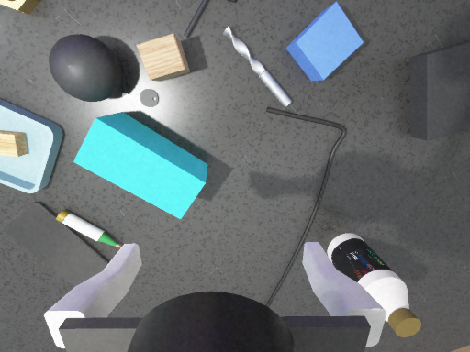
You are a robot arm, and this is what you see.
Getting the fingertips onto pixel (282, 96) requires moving 68 mm to the right, 87 mm up and 197 mm forward.
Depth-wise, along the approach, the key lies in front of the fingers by 194 mm.
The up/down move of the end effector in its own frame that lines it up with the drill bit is 119 mm up.
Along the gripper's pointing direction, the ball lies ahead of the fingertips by 130 mm.
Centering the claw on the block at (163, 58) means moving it 65 mm to the left and 128 mm up.
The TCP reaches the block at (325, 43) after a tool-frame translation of 107 mm to the right, 144 mm up and 171 mm forward.
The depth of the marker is 351 mm.
